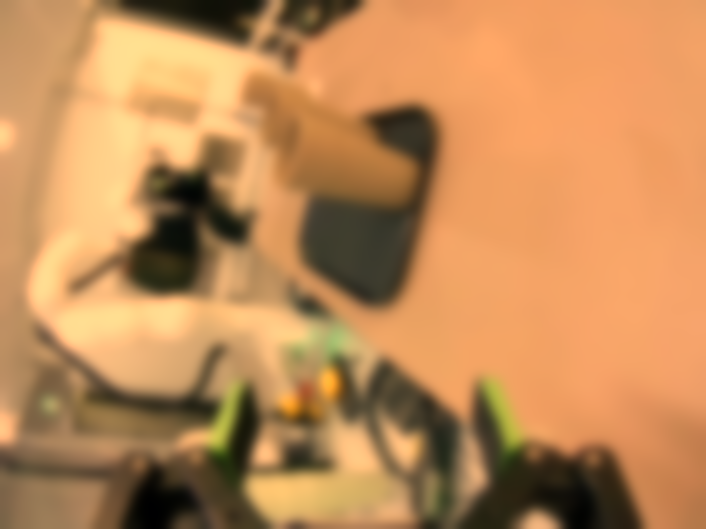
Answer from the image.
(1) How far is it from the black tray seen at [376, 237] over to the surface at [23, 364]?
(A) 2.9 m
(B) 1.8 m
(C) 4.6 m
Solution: C
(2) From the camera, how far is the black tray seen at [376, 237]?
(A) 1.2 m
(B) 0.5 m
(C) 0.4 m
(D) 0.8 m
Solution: B
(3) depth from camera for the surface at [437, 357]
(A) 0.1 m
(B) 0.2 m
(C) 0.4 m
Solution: C
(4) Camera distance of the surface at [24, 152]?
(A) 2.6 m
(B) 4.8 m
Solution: A
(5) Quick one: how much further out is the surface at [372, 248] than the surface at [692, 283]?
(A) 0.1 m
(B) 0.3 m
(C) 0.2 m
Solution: B
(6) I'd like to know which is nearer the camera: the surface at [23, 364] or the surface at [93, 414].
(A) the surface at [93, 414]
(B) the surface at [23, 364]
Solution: B
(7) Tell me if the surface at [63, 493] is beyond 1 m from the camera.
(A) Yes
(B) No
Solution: A
